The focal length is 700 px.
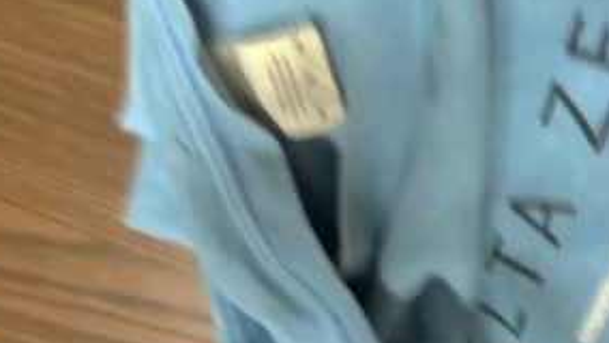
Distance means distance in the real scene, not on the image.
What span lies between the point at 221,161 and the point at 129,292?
9.8 cm

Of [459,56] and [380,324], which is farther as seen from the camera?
[380,324]

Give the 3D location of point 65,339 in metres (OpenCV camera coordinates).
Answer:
(-0.094, 0.066, 0.268)

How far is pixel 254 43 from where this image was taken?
0.546 ft

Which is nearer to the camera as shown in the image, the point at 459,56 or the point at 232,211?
the point at 459,56

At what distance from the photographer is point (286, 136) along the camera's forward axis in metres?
0.176

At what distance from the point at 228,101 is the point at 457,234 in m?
0.065

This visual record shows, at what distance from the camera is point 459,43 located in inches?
6.03

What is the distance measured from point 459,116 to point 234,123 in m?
0.053

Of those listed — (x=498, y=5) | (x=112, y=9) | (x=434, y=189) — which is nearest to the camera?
(x=498, y=5)

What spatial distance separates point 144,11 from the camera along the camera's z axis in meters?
0.173

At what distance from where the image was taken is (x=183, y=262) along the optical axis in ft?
0.787

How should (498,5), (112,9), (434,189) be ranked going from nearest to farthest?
1. (498,5)
2. (434,189)
3. (112,9)

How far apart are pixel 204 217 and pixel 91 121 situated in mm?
67

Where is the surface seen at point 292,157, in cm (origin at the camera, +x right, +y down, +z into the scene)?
(-0.3, -0.4, 17.9)

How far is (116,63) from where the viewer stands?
0.216 m

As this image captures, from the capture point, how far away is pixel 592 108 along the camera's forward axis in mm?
152

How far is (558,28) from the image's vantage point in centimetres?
14.8

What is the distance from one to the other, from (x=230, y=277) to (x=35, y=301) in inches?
4.61

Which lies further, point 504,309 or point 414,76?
point 504,309

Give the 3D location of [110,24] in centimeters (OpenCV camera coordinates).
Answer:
(-6.1, -4.6, 21.2)

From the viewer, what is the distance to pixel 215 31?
171 millimetres

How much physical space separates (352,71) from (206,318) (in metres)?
0.121
